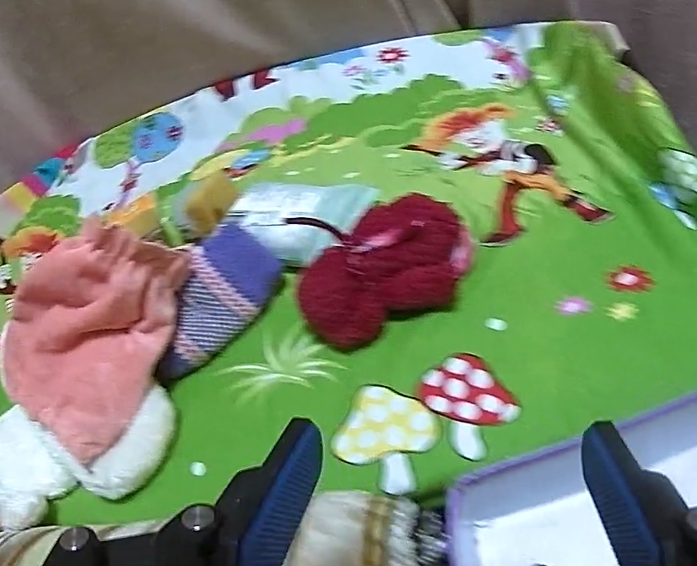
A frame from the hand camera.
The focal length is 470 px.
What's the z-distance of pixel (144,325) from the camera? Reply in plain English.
The depth of pixel (144,325) is 12.5 inches.
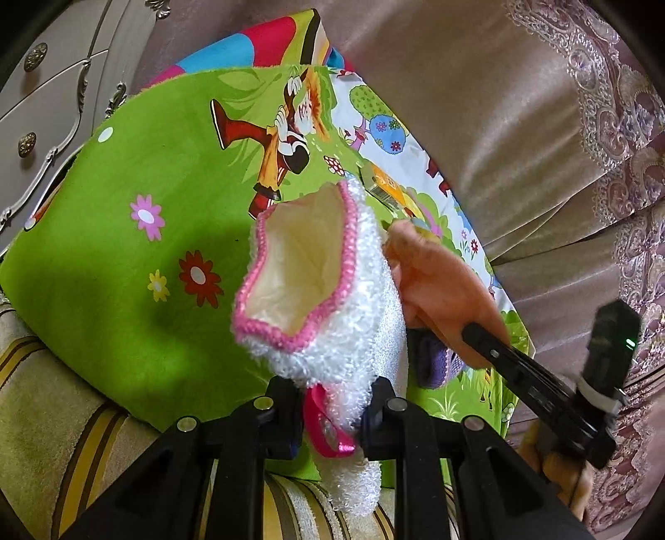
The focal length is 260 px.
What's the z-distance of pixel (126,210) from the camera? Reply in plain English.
The depth of pixel (126,210) is 3.6 inches.
